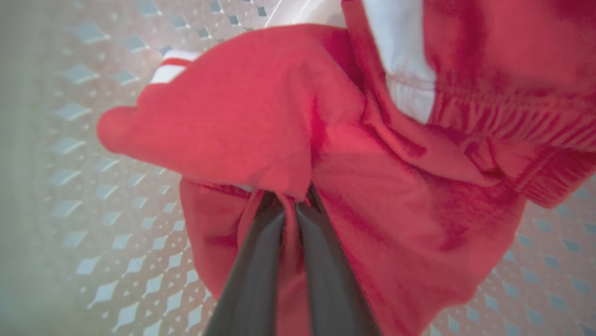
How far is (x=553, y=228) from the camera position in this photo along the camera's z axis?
0.367 feet

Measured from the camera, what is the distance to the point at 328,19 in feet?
0.473
